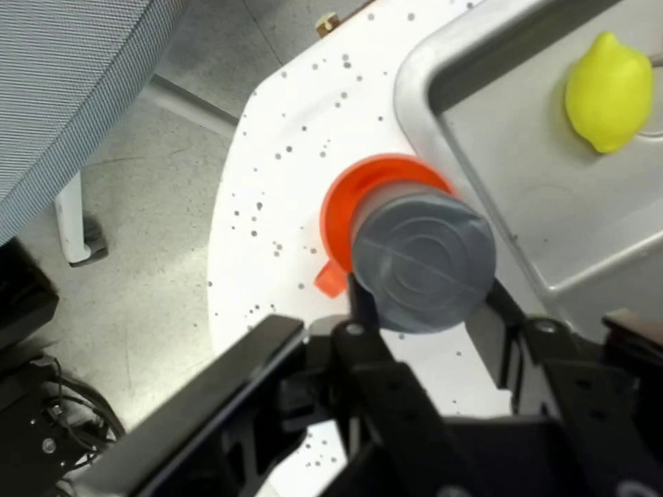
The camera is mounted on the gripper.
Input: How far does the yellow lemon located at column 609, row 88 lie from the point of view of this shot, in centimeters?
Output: ~24.9 centimeters
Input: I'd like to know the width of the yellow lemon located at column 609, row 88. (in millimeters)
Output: ~44 millimeters
